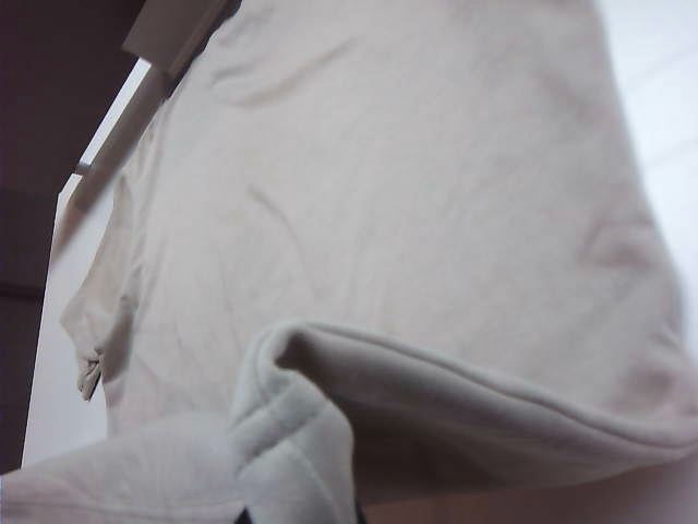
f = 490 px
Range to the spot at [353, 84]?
31.4 cm
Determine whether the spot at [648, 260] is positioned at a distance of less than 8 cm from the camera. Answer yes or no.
no
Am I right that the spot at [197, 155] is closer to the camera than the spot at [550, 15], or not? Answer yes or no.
no
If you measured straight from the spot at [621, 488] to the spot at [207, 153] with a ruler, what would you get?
41.9 cm
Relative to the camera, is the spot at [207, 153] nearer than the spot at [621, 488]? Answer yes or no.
no
